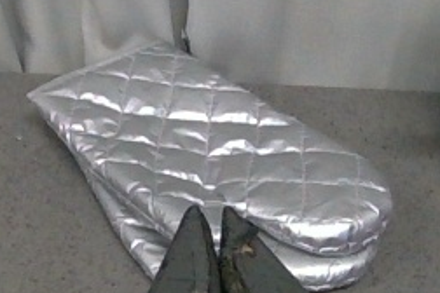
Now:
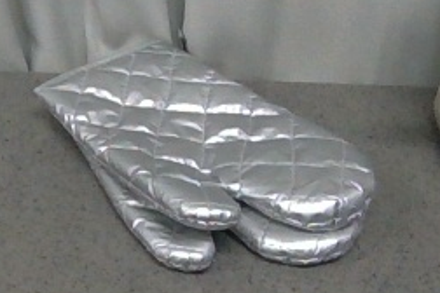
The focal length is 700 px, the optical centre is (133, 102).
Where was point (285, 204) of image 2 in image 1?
[295, 227]
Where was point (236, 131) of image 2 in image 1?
[242, 143]
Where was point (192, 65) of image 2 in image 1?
[196, 68]
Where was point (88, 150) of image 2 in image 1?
[83, 162]
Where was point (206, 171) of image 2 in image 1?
[210, 187]
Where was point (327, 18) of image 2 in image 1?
[339, 20]
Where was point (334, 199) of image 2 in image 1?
[348, 222]
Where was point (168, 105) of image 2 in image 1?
[170, 113]
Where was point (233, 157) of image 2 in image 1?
[239, 172]
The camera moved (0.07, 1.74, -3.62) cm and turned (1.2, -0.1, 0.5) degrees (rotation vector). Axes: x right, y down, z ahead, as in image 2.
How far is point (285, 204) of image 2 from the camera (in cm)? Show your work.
Match in image 1: (295, 227)
Lens distortion: small
Corrected for the turn = (295, 227) rotated by (-1.2, 0.1, -0.5) degrees = (298, 241)
Disparity in y = 241 - 204 = 37 px
Pixels from centre = 241 - 102 = 139 px
Depth = (focal length · move down - pixels from centre · move ahead) / disparity = (700 · 1.74 - 139 · (-3.62)) / 37 = (1218 - (-503.18)) / 37 = 1721.18 / 37 = 46.5 cm
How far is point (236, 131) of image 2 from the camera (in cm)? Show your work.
Match in image 1: (242, 143)
Lens distortion: small
Corrected for the turn = (242, 143) rotated by (-1.2, 0.1, -0.5) degrees = (244, 157)
Disparity in y = 157 - 131 = 26 px
Pixels from centre = 157 - 102 = 55 px
Depth = (focal length · move down - pixels from centre · move ahead) / disparity = (700 · 1.74 - 55 · (-3.62)) / 26 = (1218 - (-199.1)) / 26 = 1417.1 / 26 = 54.5 cm
